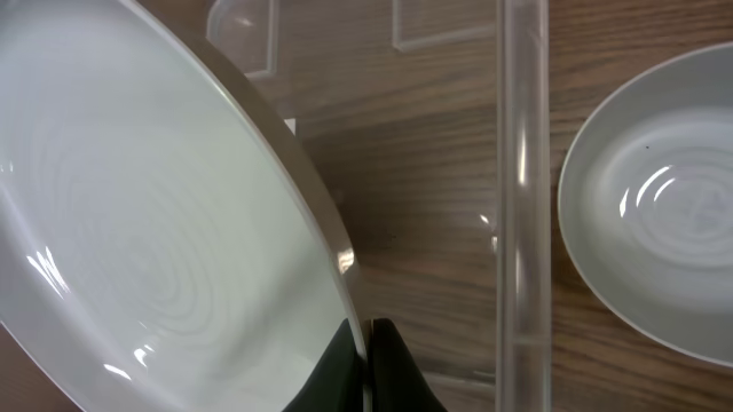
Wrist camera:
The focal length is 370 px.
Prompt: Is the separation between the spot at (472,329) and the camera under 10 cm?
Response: no

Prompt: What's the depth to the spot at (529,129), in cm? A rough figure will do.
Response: 21 cm

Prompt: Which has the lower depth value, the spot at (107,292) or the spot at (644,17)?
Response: the spot at (107,292)

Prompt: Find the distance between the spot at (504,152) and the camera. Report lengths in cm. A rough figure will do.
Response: 21 cm

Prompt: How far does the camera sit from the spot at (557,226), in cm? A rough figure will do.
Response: 20 cm

